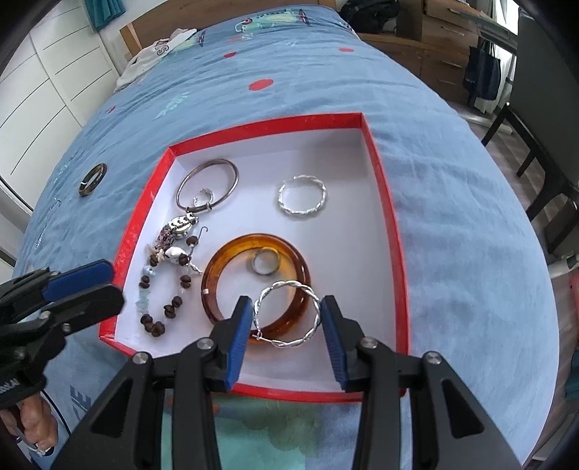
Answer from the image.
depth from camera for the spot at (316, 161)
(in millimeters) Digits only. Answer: 189
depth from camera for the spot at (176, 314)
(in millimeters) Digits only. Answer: 149
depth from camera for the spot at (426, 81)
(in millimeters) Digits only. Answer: 948
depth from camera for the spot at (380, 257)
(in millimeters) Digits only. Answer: 137
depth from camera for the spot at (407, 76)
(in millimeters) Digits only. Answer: 297
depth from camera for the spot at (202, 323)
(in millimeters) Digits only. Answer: 143
